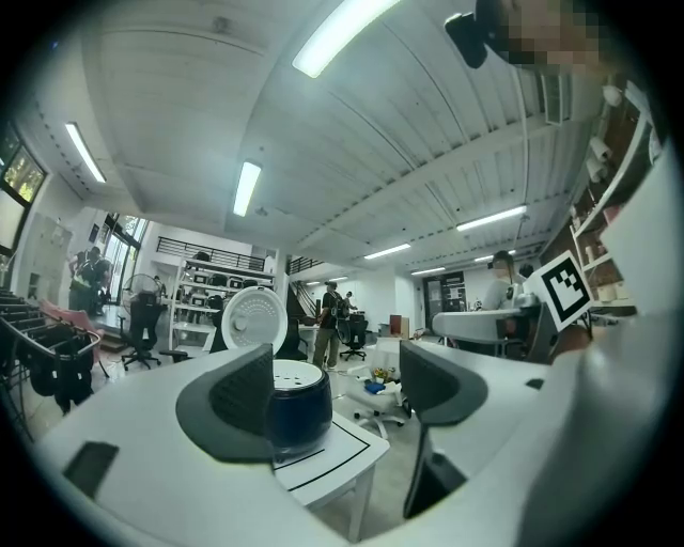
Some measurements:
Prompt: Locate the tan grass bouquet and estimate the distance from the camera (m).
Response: Can't see any tan grass bouquet

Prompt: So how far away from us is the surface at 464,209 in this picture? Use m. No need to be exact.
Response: Approx. 2.5 m

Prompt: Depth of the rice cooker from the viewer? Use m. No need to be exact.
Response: Approx. 0.3 m

